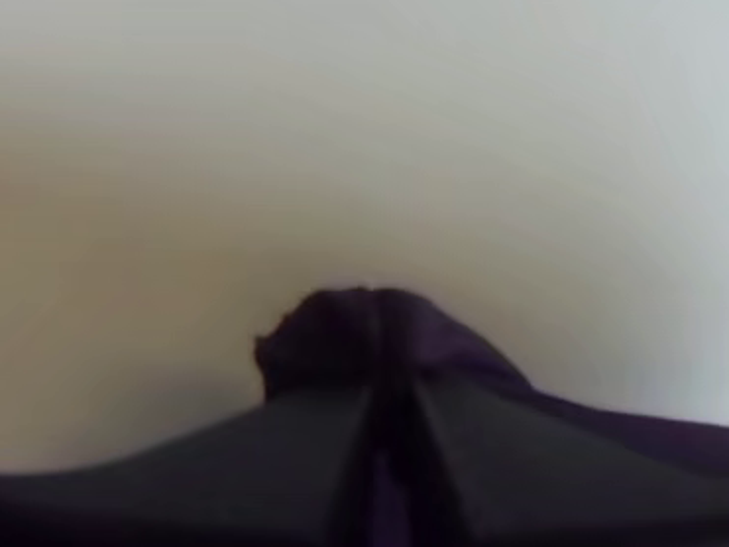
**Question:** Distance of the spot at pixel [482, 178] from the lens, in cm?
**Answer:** 47.0 cm

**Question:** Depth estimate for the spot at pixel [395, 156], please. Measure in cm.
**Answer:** 47.3 cm

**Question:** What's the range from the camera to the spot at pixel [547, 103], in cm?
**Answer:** 45.8 cm

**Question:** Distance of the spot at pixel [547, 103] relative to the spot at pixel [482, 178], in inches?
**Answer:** 2.8 in

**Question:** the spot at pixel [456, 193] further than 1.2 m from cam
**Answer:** no

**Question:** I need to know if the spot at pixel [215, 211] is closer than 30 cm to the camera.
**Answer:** no

